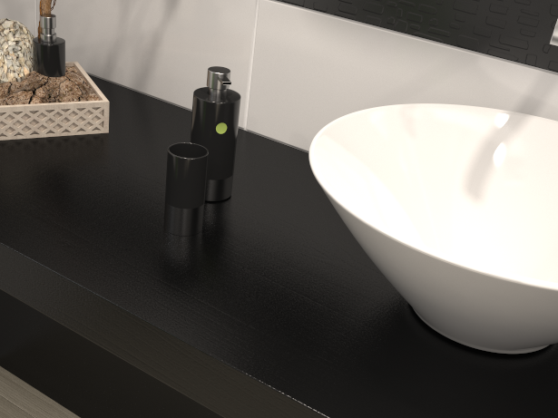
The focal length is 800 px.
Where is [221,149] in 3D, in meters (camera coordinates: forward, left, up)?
(1.34, 0.10, 0.10)

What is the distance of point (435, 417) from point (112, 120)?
99 centimetres

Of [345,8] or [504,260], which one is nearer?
[504,260]

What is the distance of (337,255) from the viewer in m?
1.27

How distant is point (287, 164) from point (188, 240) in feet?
1.22

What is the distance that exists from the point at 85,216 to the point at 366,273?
1.49ft

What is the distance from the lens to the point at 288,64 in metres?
1.59

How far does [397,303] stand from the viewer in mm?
1161

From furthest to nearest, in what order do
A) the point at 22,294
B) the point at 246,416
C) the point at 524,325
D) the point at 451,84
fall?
the point at 451,84 > the point at 22,294 > the point at 246,416 > the point at 524,325

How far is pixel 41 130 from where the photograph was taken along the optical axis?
60.9 inches

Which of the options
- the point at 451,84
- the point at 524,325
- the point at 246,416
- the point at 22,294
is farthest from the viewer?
the point at 451,84

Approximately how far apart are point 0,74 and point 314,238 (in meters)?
0.73

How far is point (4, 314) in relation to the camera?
2117 mm

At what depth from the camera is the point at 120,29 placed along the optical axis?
1811mm

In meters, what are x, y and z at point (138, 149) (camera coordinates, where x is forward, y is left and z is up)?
(1.55, 0.27, 0.12)

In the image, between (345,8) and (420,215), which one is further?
(345,8)

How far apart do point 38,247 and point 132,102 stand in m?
0.66

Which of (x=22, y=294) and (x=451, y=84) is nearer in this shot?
(x=22, y=294)

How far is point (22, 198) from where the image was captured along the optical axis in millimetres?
1317

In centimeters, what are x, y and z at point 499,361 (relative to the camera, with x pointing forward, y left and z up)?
(106, -29, -20)

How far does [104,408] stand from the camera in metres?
2.00

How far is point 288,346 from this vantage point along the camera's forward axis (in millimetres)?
1038

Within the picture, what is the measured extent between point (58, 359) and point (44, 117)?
77 centimetres
